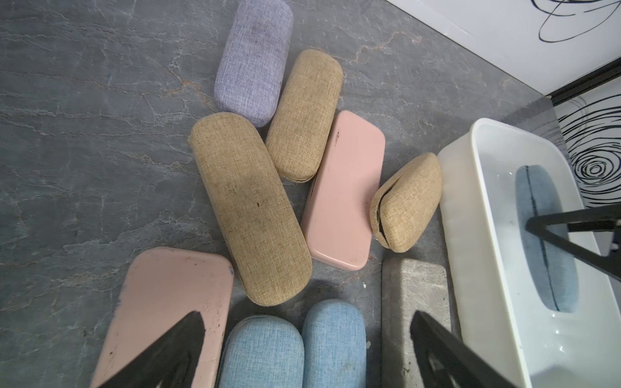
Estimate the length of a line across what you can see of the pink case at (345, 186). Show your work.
True size ≈ 16.2 cm
Edge pixels: (329, 263), (361, 118)
Size in pixels = √((361 − 329)² + (263 − 118)²) = 148 px
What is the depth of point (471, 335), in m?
0.251
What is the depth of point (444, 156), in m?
0.301
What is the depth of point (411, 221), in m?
0.210
